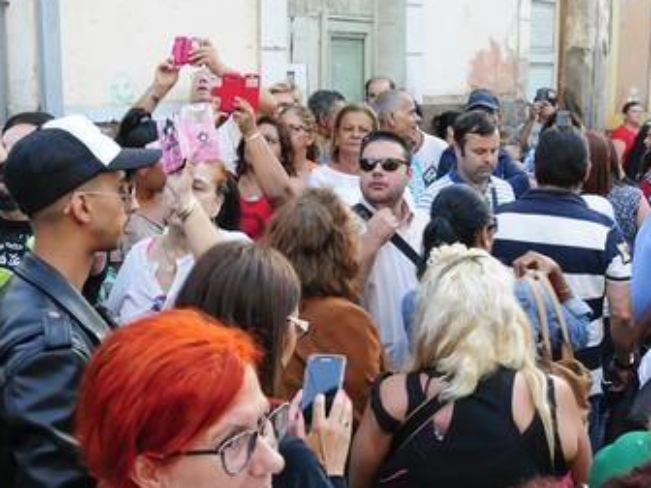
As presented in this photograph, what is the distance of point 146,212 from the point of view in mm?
3886

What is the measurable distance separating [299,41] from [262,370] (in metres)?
6.20

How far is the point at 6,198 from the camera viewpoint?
10.4 ft

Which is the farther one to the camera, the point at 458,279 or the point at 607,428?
the point at 607,428

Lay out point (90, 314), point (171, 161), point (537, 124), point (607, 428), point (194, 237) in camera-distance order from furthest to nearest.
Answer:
point (537, 124) → point (607, 428) → point (171, 161) → point (194, 237) → point (90, 314)

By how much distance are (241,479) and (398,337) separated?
89.5 inches

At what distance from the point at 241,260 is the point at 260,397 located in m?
0.68

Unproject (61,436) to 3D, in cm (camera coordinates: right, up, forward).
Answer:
(-50, -37, 176)

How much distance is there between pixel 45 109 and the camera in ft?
18.2

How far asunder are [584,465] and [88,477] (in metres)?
1.33

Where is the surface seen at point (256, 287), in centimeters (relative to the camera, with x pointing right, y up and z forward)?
(-15, -10, 204)

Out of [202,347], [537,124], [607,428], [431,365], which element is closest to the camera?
[202,347]

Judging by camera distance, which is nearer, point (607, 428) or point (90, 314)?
point (90, 314)

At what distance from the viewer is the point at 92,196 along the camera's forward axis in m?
2.08

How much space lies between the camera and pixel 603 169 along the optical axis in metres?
4.72

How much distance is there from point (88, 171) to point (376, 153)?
6.39ft

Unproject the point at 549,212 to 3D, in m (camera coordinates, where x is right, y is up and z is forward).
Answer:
(0.97, 0.14, 3.86)

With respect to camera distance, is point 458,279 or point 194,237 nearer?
point 458,279

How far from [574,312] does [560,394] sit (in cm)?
101

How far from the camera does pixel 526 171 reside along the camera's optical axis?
6518 mm

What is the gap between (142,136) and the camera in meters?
4.02

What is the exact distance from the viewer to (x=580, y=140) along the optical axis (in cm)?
381

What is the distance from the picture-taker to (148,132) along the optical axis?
4052mm
